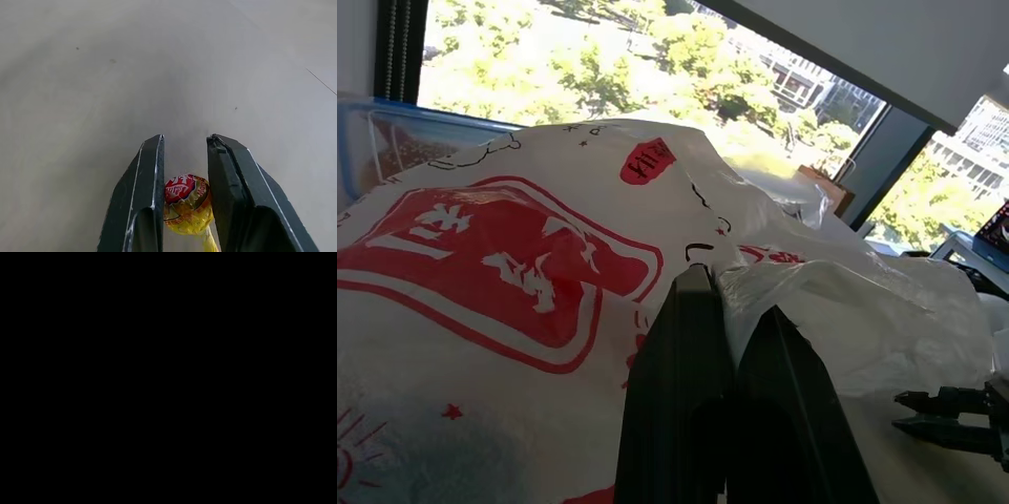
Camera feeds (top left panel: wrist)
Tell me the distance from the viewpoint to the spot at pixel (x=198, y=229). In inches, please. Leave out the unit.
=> 3.3
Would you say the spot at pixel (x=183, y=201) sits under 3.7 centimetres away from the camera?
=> Nope.
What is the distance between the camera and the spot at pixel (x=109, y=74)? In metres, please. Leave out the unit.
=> 0.119
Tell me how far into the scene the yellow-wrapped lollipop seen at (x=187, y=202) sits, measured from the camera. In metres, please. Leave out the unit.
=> 0.085
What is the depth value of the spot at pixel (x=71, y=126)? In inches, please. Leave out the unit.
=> 4.2
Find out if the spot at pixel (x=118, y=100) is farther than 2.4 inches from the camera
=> Yep.
